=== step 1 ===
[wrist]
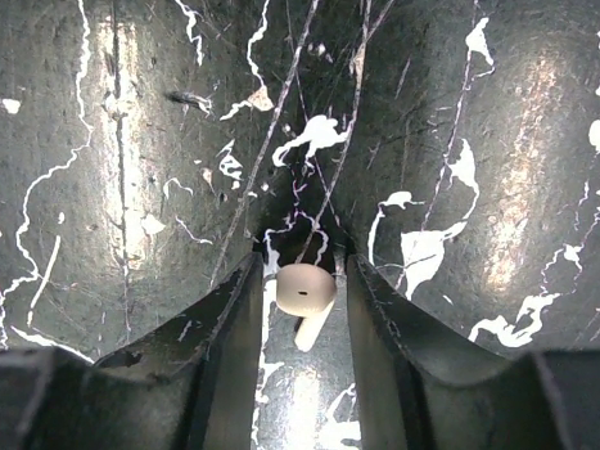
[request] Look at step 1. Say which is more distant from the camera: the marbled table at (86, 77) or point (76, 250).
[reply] The more distant is point (76, 250).
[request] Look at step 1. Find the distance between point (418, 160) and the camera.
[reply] 13.8 cm or so.
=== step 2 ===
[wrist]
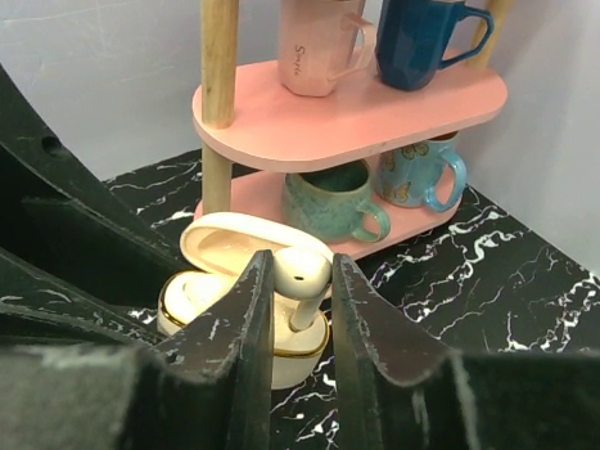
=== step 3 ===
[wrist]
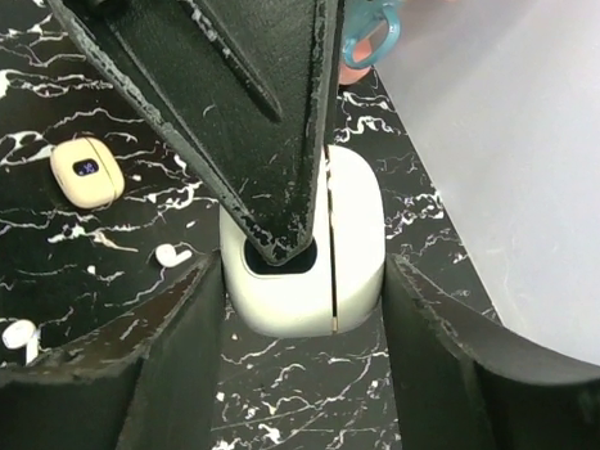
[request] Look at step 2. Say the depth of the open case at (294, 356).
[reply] That's 15.9 cm.
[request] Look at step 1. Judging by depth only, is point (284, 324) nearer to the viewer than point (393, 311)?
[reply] no
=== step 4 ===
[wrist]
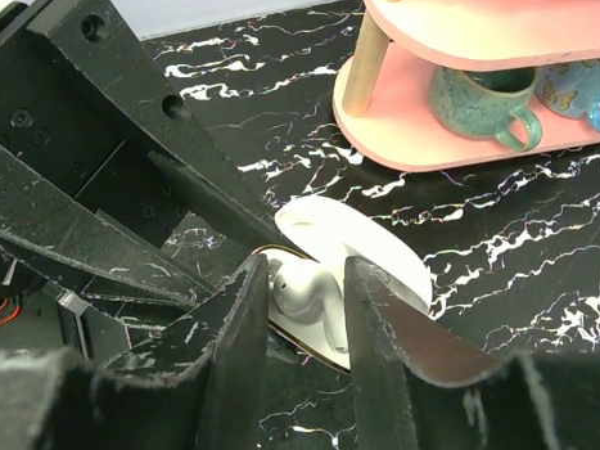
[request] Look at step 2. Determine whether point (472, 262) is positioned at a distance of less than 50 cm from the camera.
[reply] no
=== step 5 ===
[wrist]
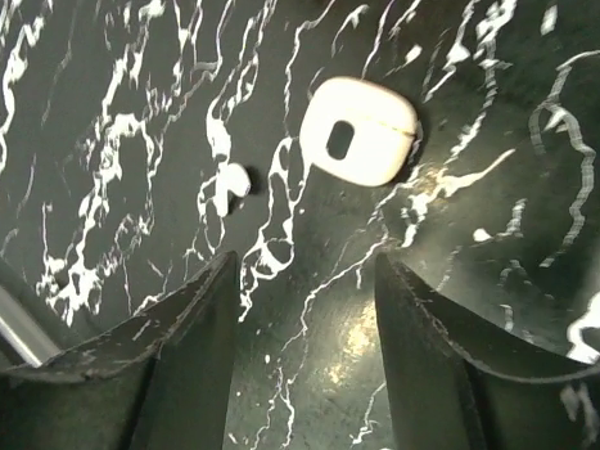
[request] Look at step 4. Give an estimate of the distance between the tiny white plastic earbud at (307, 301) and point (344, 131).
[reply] 44.1 cm
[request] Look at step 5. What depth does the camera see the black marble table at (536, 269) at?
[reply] 20.9 cm from the camera.
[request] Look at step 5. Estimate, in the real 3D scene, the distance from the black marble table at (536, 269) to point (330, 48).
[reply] 14.5 cm or so.
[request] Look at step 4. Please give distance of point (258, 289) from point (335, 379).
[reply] It comes to 38.0 cm.
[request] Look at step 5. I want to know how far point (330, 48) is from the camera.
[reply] About 25.6 cm.
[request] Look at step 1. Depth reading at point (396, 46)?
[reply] Somewhere near 12.5 cm.
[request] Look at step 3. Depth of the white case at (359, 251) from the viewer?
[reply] Close to 13.1 cm.
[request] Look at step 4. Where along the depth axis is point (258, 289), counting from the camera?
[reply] Point (258, 289) sits about 12.3 cm away.
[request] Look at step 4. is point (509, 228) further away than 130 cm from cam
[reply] no
